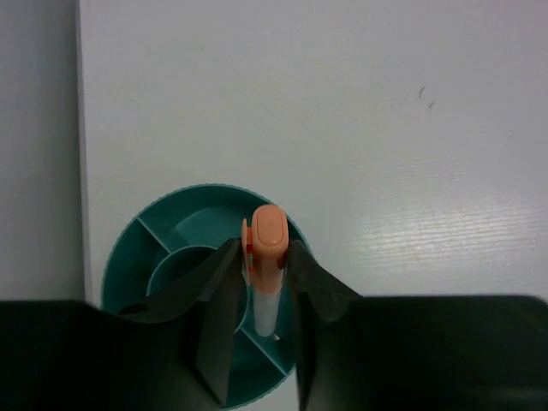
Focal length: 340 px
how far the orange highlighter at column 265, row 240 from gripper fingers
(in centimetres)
Approx. 1.9 centimetres.
